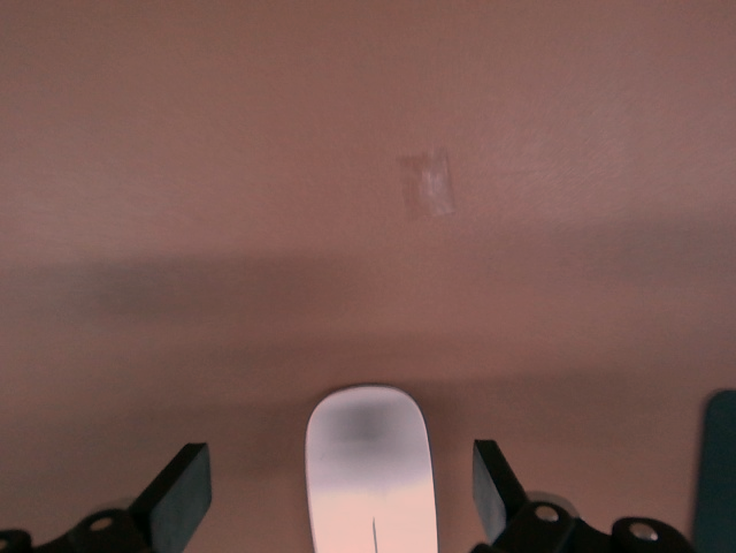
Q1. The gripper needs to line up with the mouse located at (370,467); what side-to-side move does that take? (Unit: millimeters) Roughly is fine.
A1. 10 millimetres to the right

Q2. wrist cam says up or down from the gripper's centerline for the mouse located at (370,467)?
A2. down

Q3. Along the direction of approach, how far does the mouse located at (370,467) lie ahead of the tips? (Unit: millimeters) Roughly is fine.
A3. approximately 44 millimetres

